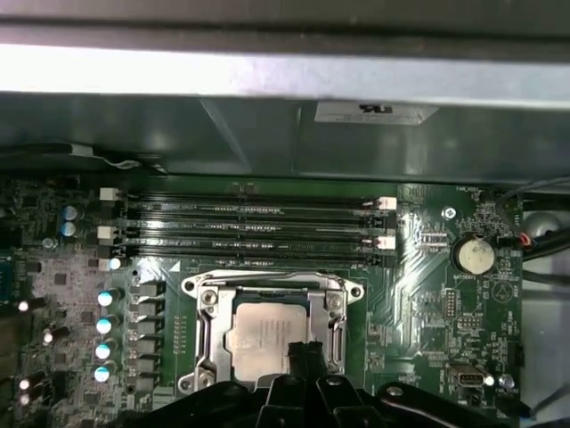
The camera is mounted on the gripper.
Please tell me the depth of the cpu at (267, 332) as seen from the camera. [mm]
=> 194 millimetres
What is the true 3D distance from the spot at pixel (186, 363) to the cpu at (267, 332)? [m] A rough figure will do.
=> 0.05 metres
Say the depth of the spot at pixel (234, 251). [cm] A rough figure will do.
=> 20 centimetres
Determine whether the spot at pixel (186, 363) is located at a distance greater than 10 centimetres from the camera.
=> yes
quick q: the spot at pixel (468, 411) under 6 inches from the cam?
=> yes
